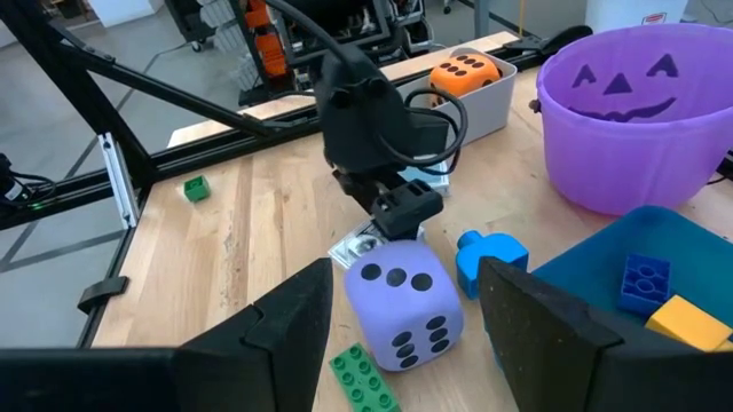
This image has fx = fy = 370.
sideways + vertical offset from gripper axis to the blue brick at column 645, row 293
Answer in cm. 21.4 cm right, 11.4 cm down
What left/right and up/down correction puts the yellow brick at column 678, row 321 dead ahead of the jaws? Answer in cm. 21.8 cm right, 11.7 cm down
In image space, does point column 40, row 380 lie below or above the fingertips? below
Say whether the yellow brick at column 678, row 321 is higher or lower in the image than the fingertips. lower
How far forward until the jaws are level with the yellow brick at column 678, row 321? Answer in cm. approximately 12.7 cm
